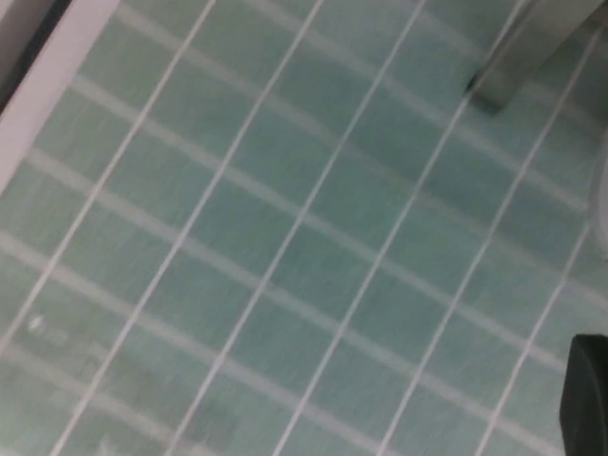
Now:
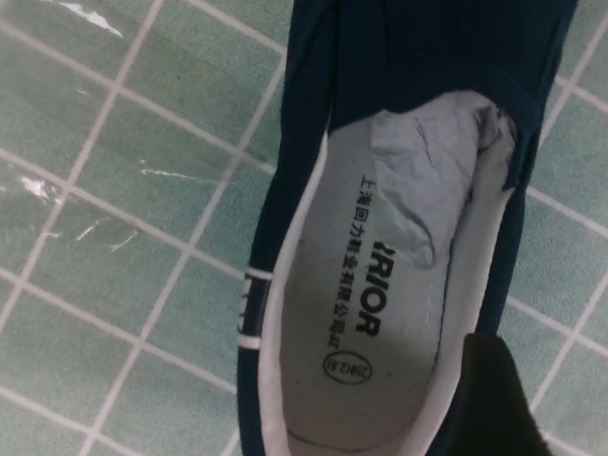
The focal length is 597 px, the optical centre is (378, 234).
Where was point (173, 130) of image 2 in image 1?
[130, 430]
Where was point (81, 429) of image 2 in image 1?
out of view
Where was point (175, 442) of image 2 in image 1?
out of view
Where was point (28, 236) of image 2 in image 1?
out of view
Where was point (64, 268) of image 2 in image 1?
out of view
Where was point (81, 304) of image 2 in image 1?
out of view
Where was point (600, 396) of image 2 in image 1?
out of view
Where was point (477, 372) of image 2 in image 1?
on the gripper
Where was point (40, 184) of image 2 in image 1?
out of view
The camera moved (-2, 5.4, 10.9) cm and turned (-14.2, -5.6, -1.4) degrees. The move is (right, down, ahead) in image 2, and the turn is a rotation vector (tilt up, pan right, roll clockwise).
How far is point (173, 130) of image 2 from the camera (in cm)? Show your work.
In image 1: (130, 430)
Lens distortion: small
With the camera's turn undone = (130, 430) rotated by (14.2, 5.6, 1.4) degrees = (203, 267)
Disparity in y = 267 - 130 = 137 px
Pixels from centre = 267 - 234 = 33 px
Depth = (focal length * move down - pixels from centre * move ahead) / disparity = (597 * 5.4 - 33 * 10.9) / 137 = (3223.8 - 359.7) / 137 = 2864.1 / 137 = 20.9 cm
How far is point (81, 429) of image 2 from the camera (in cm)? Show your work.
In image 1: out of view, so can't triangulate
Depth by eye: about 22.4 cm
